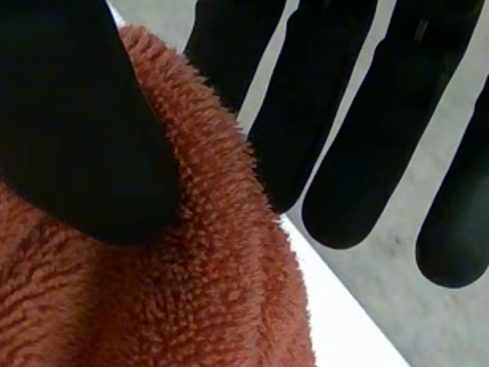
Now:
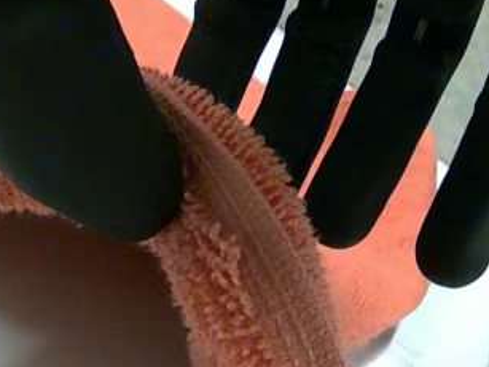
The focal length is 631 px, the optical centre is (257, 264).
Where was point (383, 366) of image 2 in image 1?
out of view
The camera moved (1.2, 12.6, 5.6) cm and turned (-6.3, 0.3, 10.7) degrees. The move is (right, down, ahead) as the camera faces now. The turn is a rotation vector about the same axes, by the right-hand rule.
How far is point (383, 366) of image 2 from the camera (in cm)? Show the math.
In image 1: out of view, so can't triangulate
Depth by eye ≈ 27.3 cm
